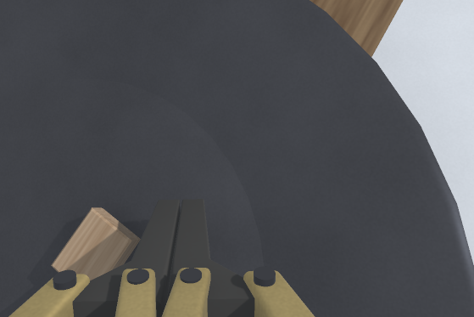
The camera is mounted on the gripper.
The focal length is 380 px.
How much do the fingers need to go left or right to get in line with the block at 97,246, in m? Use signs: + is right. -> -0.028
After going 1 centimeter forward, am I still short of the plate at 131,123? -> Yep.
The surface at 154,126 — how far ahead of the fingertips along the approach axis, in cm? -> 2.4
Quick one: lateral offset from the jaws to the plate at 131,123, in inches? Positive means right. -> -0.8
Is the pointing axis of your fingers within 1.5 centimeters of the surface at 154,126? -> Nope.
